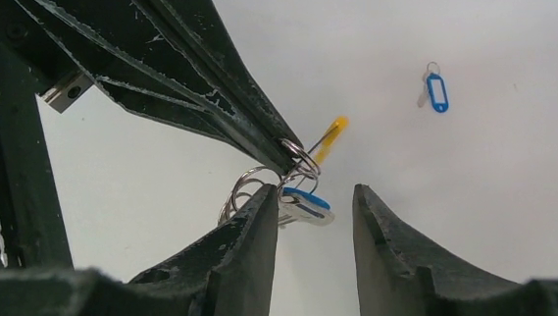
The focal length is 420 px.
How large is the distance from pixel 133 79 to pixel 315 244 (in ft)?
0.897

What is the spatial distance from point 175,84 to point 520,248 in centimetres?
44.2

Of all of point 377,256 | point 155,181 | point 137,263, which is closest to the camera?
point 377,256

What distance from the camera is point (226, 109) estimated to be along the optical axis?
14.6 cm

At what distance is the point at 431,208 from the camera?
1.416 ft

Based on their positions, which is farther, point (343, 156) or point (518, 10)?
point (518, 10)

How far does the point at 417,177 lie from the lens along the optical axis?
1.441ft

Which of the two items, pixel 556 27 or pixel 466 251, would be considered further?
pixel 556 27

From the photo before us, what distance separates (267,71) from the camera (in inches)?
17.24

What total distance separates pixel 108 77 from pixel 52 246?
24.4 centimetres

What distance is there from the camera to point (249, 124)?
15.2cm

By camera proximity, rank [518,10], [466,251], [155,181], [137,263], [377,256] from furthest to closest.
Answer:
[518,10], [466,251], [155,181], [137,263], [377,256]

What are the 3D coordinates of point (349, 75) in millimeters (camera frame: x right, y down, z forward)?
(79, -92, 460)

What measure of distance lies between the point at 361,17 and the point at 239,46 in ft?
0.510

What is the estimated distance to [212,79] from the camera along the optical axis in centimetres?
14.3

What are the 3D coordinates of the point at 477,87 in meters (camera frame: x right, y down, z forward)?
(0.245, -0.087, 0.497)

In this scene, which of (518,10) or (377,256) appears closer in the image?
(377,256)

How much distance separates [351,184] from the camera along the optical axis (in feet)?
1.378

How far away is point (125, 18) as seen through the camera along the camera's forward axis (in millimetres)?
124

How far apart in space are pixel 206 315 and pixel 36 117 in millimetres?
387

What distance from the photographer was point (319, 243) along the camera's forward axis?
393 millimetres

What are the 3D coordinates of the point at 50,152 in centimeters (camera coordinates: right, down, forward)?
(-18.8, -0.5, 36.7)

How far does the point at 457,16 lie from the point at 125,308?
0.585 metres
